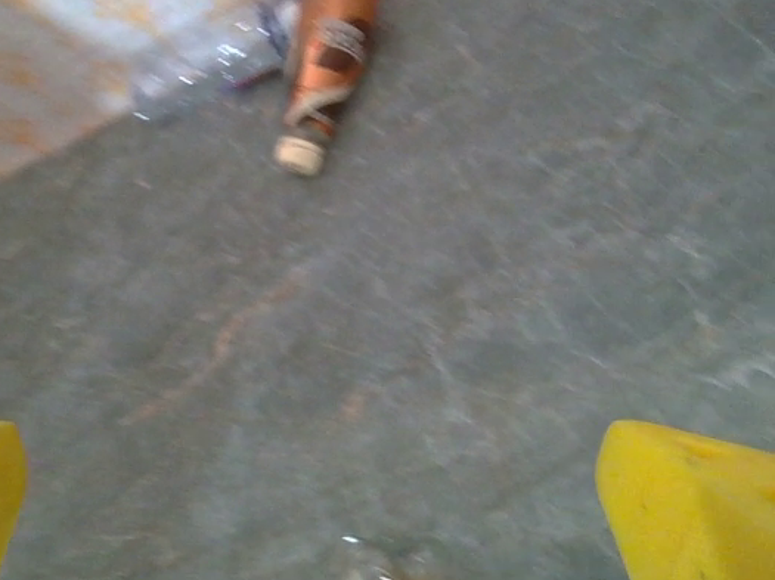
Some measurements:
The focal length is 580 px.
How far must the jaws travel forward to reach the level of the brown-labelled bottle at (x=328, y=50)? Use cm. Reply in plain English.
Around 37.0 centimeters to go.
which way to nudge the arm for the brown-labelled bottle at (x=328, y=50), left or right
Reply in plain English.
My answer: right.
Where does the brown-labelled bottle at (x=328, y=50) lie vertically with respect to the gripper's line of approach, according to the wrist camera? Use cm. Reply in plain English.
Should be 0.6 centimeters up.
